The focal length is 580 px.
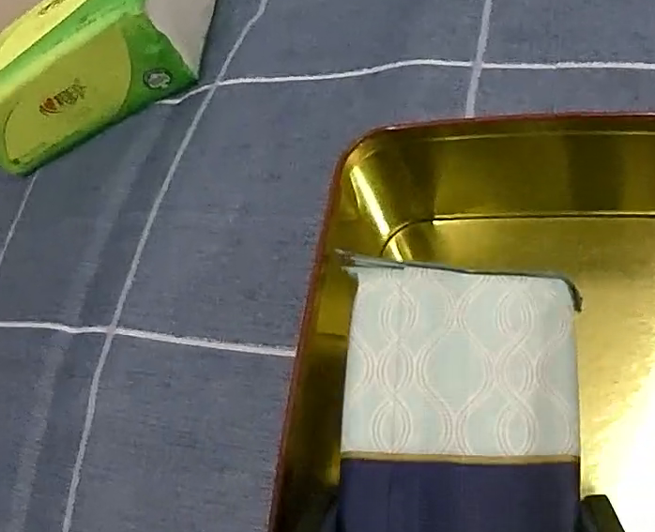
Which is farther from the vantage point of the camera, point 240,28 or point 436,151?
point 240,28

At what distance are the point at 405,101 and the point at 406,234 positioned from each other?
0.07 metres

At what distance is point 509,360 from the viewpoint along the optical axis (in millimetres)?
114

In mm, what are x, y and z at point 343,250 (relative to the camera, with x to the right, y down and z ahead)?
(4, -4, 148)

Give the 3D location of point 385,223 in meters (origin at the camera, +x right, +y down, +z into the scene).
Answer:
(0.017, -0.013, 0.176)

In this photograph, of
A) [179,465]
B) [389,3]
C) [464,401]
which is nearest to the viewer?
[464,401]

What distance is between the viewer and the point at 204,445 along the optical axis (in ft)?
0.60

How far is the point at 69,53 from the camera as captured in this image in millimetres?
252

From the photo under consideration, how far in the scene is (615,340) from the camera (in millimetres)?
150

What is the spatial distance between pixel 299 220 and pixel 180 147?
85 millimetres

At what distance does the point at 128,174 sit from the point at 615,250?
0.716 feet

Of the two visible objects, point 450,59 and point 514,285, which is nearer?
point 514,285

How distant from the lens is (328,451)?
0.13 meters

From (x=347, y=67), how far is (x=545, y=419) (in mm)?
189

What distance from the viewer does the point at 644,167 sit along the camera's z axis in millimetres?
143

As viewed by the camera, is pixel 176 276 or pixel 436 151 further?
pixel 176 276

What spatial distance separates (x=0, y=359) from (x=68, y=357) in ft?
0.19

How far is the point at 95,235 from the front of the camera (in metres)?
0.26

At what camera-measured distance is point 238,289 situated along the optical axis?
0.21 m

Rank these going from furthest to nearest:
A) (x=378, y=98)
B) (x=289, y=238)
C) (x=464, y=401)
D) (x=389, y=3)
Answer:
(x=389, y=3) > (x=378, y=98) > (x=289, y=238) > (x=464, y=401)

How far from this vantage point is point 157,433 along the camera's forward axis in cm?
19.2

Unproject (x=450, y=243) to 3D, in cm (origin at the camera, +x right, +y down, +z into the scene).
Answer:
(3.9, -0.7, 18.2)

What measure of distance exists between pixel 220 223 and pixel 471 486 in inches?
6.08
